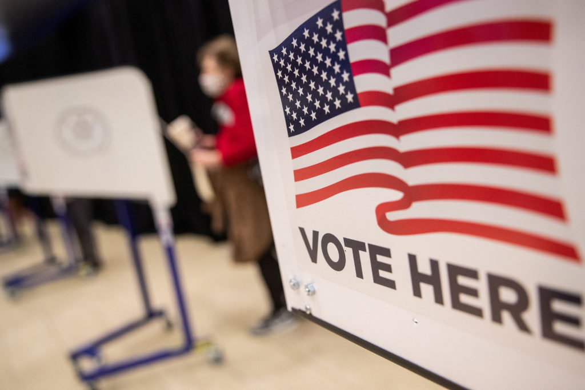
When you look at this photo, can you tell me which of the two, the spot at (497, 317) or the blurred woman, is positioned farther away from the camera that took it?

the blurred woman

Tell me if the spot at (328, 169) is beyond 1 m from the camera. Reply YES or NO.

YES

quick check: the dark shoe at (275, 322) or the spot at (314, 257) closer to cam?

the spot at (314, 257)

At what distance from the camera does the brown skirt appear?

3.20 m

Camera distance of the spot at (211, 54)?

3.15 m

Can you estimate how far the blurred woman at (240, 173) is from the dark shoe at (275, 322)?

0.86 m

